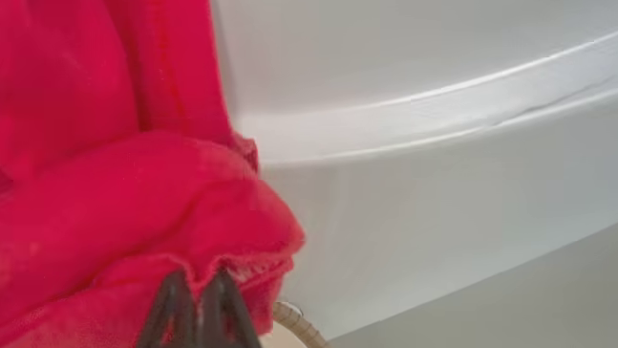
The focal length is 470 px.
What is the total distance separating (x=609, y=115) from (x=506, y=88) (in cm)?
3.4

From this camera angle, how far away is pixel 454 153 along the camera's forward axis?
182mm

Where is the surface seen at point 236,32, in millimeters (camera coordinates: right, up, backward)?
(-23, 44, -147)

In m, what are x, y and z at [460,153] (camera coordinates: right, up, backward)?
(0.052, 0.007, -0.182)

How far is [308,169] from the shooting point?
0.183 metres

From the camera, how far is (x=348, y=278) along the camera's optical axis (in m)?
0.275

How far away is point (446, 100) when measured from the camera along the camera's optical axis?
17.4 centimetres

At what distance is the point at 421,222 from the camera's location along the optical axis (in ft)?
0.735

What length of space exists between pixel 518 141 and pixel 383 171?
0.045 metres

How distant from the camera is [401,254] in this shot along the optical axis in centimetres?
25.0

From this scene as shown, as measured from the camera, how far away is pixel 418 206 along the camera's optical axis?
211mm

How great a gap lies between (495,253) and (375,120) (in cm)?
12.3

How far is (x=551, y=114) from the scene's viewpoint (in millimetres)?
170

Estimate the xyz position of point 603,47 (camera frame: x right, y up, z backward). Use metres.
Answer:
(0.086, 0.037, -0.162)

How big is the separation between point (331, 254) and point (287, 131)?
9.3cm

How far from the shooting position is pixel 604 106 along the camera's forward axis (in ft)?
0.557
